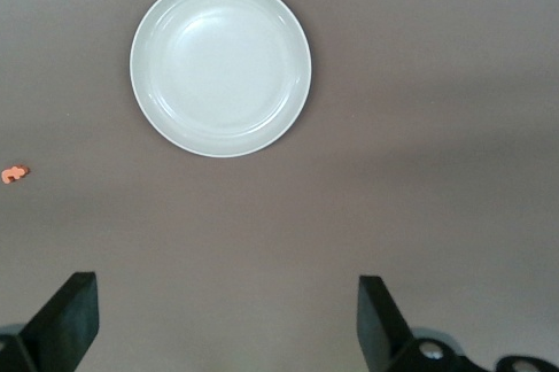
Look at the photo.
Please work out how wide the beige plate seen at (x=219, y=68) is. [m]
I'd say 0.198 meters.

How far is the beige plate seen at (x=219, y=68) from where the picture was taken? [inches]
Somewhere near 19.9 inches.

